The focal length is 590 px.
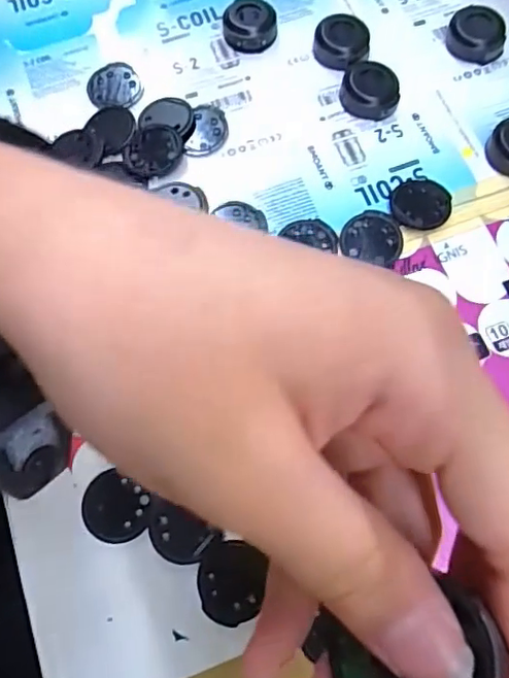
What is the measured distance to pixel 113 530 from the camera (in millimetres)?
244

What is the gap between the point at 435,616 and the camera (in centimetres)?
9.4

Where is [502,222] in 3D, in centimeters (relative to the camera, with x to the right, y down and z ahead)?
(12.1, -5.7, 28.1)

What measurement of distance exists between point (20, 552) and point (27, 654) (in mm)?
75

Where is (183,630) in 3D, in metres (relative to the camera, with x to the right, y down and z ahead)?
(-0.027, 0.113, 0.232)

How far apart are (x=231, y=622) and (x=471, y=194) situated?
0.223m

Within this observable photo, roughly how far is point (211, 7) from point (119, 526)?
0.287m

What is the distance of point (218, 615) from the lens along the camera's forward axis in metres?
0.232

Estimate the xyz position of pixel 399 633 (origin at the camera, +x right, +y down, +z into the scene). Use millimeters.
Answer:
(23, 47, 95)

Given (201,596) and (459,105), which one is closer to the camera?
(201,596)

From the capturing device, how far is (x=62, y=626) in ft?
0.771

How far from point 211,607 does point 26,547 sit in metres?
0.077

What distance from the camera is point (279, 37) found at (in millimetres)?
332

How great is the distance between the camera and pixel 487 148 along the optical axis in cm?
29.3

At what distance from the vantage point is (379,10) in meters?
0.332

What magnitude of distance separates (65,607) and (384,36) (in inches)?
12.69

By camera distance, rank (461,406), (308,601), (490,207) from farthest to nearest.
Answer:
(490,207), (308,601), (461,406)

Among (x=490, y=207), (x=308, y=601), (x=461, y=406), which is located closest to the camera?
(x=461, y=406)

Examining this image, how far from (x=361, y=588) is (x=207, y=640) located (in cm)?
15.9

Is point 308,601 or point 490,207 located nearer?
point 308,601

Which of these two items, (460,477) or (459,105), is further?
(459,105)

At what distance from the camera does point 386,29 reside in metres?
0.326

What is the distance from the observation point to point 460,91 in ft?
1.007
